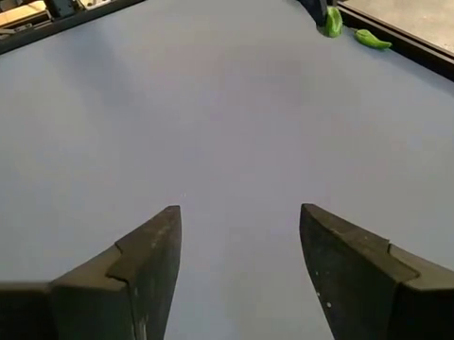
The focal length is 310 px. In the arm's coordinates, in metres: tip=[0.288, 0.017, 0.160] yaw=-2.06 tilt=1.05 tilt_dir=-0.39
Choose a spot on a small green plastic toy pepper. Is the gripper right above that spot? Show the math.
Small green plastic toy pepper: pixel (364, 37)
Going straight down, the gripper lands at: (257, 326)
Gap right in the image ≈ 0.186 m
Gap up in the image ≈ 0.363 m
Image right, in the arm's axes = (cos(yaw), sin(yaw)) = (cos(-2.06), sin(-2.06)) = (-0.470, -0.883)
Image up, in the arm's axes = (-sin(yaw), cos(yaw)) = (0.883, -0.470)
Move = gap right × image right + gap up × image up = 0.186 × (-0.470, -0.883) + 0.363 × (0.883, -0.470) = (0.233, -0.335) m
Goal = tip + move = (0.288, 0.017) + (0.233, -0.335) = (0.521, -0.318) m
Distance to move = √(0.233² + (-0.335)²) = 0.408 m
Lined up (within 0.02 m)? 0.408 ≥ 0.02, so no
